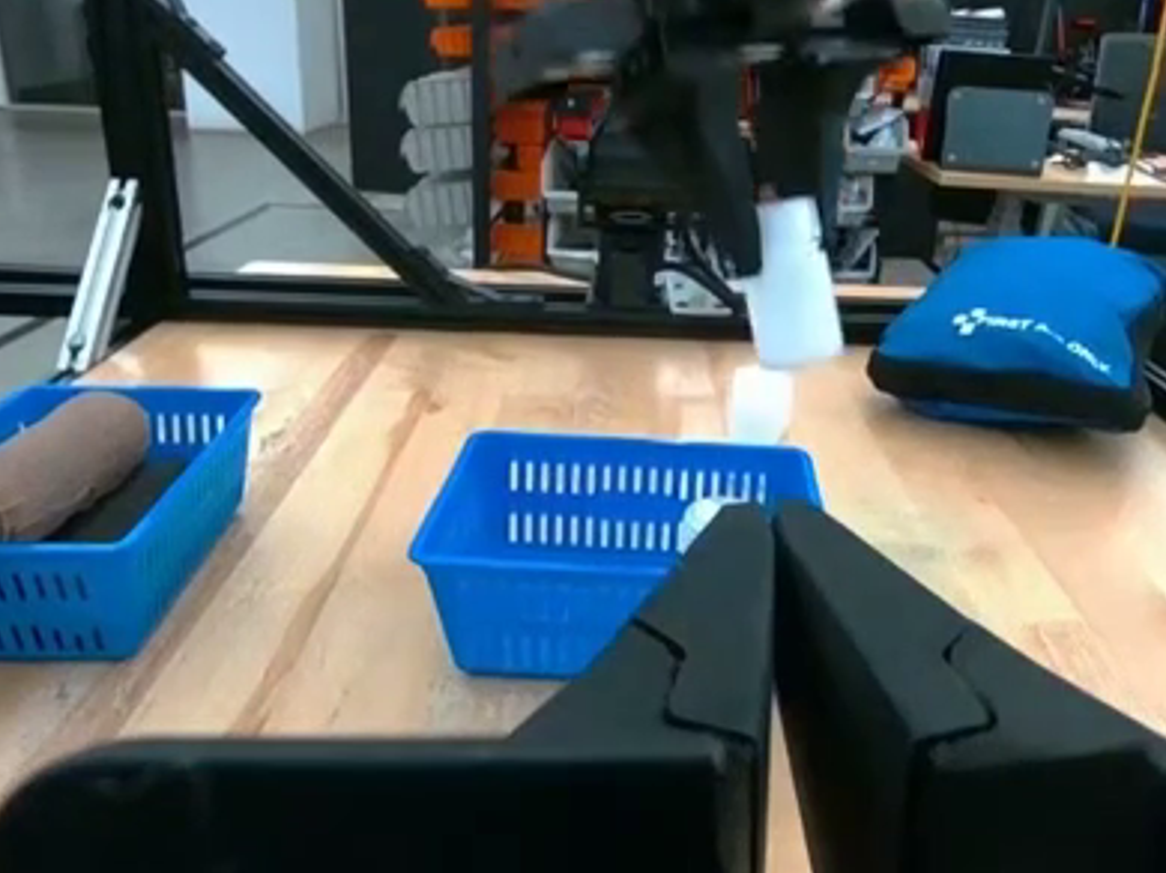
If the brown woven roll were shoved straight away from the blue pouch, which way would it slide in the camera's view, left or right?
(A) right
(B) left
(B) left

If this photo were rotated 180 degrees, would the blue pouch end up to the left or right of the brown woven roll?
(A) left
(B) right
(A) left

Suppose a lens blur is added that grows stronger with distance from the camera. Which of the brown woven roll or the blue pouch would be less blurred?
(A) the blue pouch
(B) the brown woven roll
(B) the brown woven roll

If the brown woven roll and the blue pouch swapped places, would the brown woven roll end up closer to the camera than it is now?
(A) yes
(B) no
(B) no

